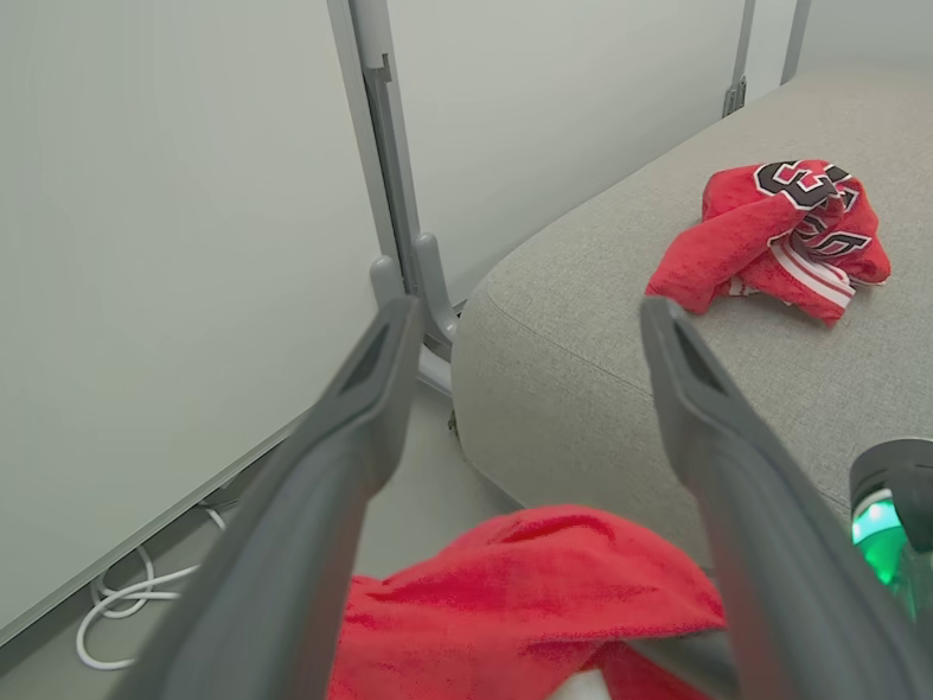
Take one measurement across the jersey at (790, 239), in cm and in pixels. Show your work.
Real size ≈ 15.9 cm
Endpoints: (685, 230), (881, 247)
Size in pixels = √((881 − 685)² + (247 − 230)²) = 197 px
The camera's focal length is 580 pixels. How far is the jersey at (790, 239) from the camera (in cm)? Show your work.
Depth = focal length × real size / size in pixels = 580 × 15.9 / 197 = 46.8 cm
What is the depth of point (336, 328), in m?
0.773
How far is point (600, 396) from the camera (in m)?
0.470
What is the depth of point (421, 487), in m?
0.771
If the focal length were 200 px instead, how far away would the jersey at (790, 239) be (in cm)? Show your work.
Depth = focal length × real size / size in pixels = 200 × 15.9 / 197 = 16.1 cm
